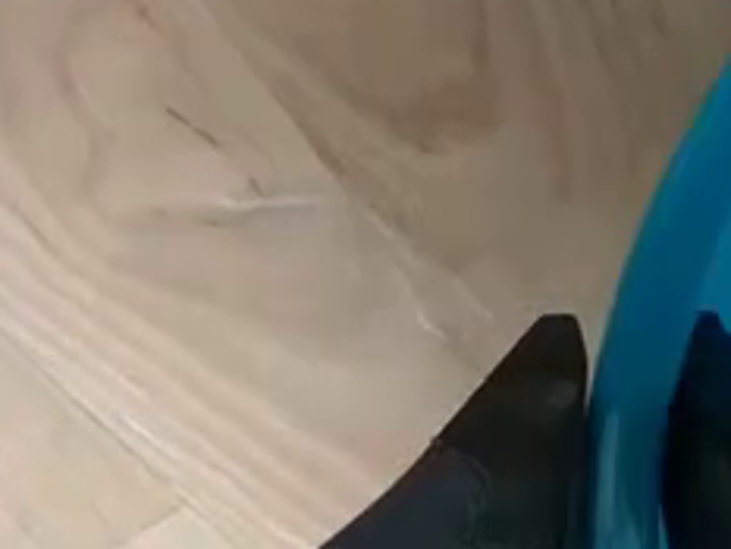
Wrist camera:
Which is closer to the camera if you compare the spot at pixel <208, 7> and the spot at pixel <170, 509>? The spot at pixel <208, 7>.
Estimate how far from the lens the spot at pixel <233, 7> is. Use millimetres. 113 mm.
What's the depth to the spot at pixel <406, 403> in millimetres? 140 mm.
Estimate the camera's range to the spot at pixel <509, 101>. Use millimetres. 121 mm.
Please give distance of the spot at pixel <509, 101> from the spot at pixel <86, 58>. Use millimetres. 48 mm.
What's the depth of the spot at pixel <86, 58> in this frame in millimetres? 114 mm.
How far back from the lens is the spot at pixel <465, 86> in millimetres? 120 mm.
